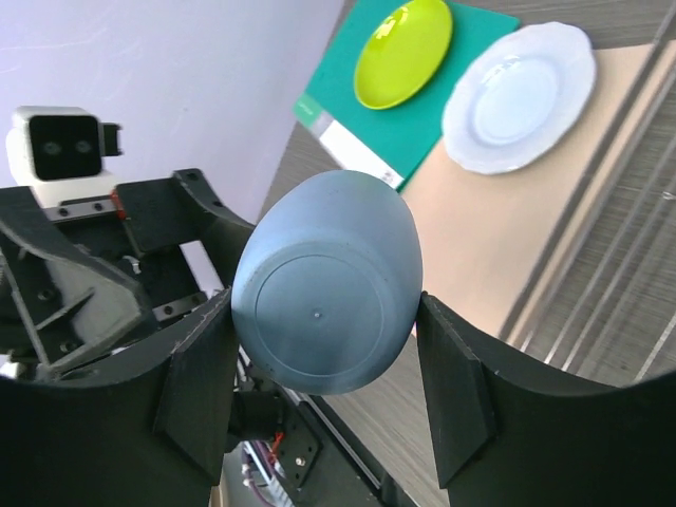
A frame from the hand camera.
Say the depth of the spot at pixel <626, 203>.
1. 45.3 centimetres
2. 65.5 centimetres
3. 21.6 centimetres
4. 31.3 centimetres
4
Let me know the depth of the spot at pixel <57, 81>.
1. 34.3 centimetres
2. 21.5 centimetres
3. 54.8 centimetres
3
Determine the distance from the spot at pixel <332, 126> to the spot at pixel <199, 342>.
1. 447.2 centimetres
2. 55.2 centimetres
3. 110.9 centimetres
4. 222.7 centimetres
2
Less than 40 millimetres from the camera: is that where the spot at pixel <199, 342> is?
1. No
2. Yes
1
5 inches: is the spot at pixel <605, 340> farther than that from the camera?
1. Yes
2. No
1
